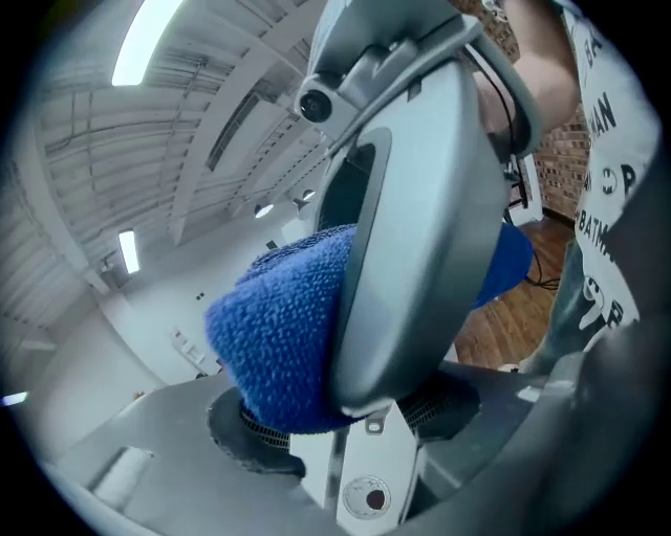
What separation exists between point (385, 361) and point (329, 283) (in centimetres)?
3.4

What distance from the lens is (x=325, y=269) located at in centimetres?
6.3

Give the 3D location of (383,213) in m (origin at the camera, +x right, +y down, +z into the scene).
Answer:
(0.014, -0.018, 0.049)

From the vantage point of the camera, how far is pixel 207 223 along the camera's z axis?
2.988 m

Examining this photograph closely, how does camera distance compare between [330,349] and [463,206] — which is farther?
[330,349]

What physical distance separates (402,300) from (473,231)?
31mm

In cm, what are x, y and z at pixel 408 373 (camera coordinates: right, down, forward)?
(2.4, 3.7, 4.7)

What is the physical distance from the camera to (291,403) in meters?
0.043

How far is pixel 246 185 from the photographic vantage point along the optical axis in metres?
2.941

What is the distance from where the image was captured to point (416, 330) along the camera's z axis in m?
0.044

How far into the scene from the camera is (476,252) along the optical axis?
0.041m

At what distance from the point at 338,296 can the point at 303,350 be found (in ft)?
0.078

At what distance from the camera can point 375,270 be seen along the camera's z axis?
5.0 cm

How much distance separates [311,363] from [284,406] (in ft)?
0.059

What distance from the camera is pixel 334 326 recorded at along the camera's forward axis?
0.059m

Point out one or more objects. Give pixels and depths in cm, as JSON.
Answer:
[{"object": "cloth", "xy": [278, 325], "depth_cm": 4.9}]
